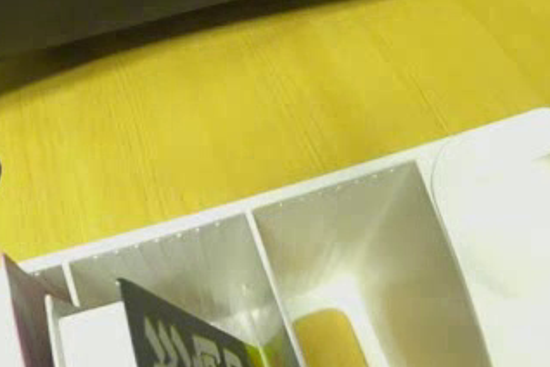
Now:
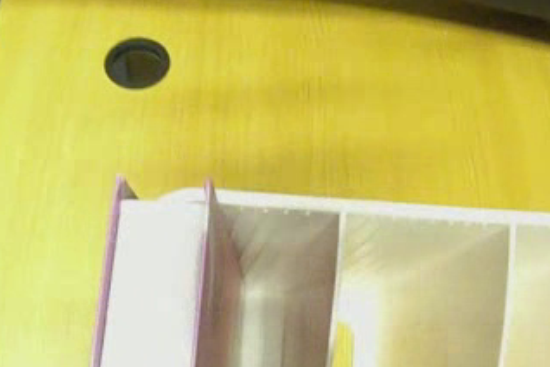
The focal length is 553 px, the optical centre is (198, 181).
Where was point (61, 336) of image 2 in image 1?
out of view
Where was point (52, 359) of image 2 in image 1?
out of view
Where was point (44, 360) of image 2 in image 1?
out of view
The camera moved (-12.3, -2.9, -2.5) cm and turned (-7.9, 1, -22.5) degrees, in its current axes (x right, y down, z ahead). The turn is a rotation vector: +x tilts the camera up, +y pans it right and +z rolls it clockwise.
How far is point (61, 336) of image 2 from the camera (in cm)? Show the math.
Same point in image 1: out of view, so can't triangulate
Estimated depth ≈ 37.0 cm
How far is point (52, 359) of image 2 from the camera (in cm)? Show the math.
Same point in image 1: out of view, so can't triangulate
Estimated depth ≈ 36.3 cm
